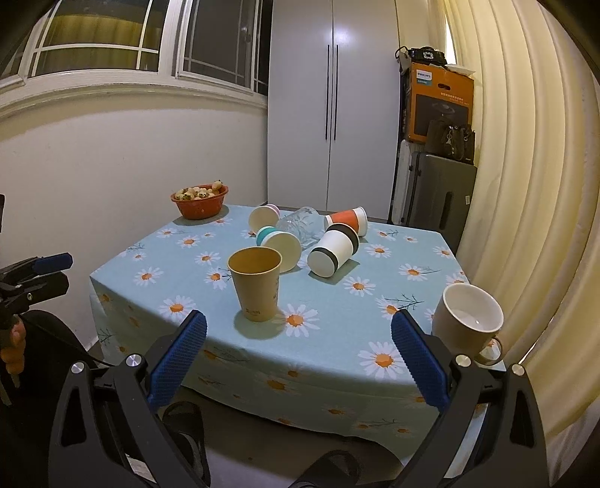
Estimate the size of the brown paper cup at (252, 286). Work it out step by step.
True size: about 10.2 cm
Edge pixels: (249, 319), (256, 246)
Size in the image = sqrt((256 - 249)^2 + (319 - 246)^2) = 73 px
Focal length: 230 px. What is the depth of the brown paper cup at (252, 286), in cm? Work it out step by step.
Distance from the camera = focal length * true size / size in the image = 230 * 10.2 / 73 = 32.1 cm
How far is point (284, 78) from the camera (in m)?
1.42
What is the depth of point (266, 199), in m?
1.97
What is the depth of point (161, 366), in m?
0.07
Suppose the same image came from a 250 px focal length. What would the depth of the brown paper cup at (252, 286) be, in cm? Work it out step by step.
Distance from the camera = focal length * true size / size in the image = 250 * 10.2 / 73 = 34.9 cm
